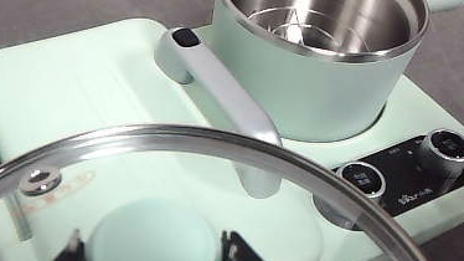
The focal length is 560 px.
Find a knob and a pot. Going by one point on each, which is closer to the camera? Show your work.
Knob: at (444, 151), depth ≈ 41.6 cm
Pot: at (320, 25), depth ≈ 49.7 cm
Depths: 41.6 < 49.7
Closer: knob
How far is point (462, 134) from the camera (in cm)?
42.5
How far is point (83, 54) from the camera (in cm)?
44.1
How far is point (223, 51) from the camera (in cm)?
43.0
